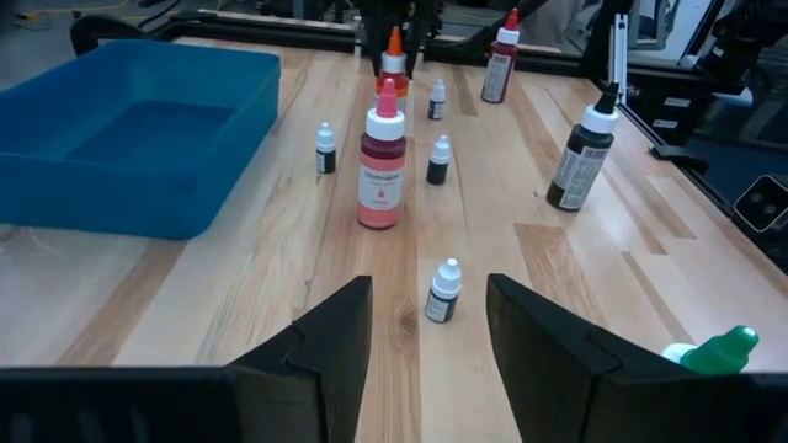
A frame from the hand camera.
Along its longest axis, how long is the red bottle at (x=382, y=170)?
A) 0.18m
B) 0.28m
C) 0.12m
C
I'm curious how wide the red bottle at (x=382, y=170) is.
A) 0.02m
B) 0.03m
B
